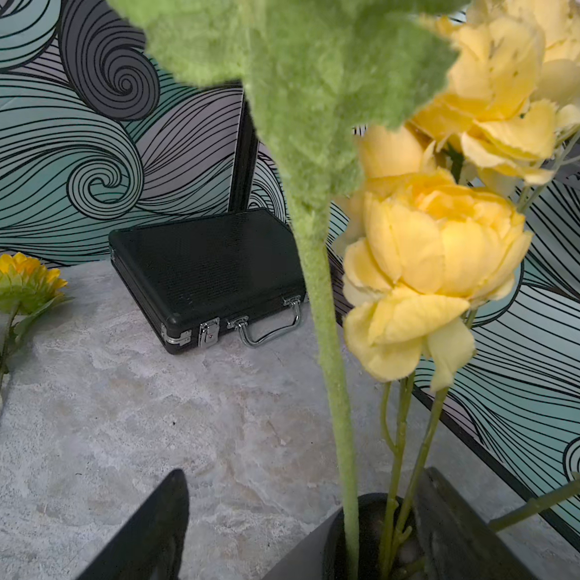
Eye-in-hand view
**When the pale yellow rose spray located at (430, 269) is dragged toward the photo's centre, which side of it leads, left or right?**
left

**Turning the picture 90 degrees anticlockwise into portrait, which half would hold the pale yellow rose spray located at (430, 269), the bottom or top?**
top

